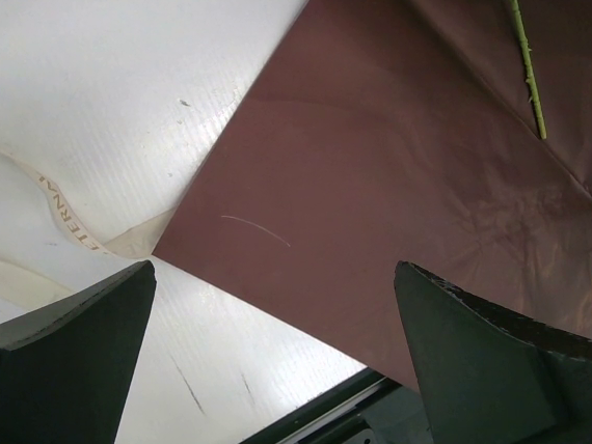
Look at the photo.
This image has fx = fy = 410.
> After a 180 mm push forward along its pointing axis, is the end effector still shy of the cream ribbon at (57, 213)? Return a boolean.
false
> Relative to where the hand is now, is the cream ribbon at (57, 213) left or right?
left
